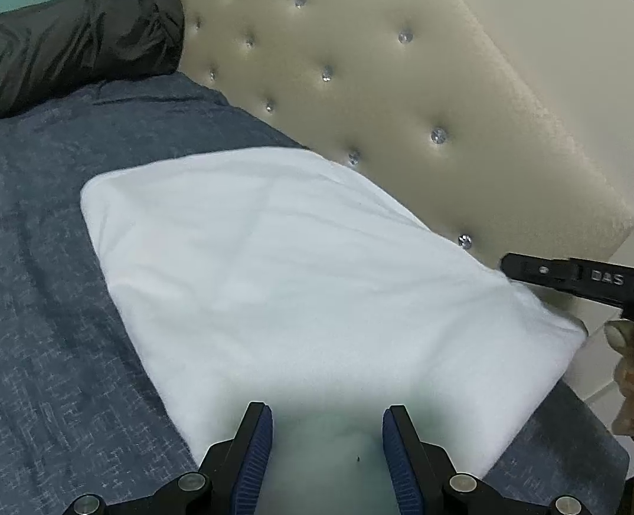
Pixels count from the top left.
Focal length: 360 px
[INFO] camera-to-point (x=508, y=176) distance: 377 mm
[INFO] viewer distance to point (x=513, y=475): 258 mm
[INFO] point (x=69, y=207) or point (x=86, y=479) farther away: point (x=69, y=207)
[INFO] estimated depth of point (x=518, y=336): 183 mm
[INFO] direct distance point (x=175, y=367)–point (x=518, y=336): 183 mm
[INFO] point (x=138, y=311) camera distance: 191 mm
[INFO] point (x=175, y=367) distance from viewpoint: 159 mm
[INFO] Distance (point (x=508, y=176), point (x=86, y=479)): 501 mm
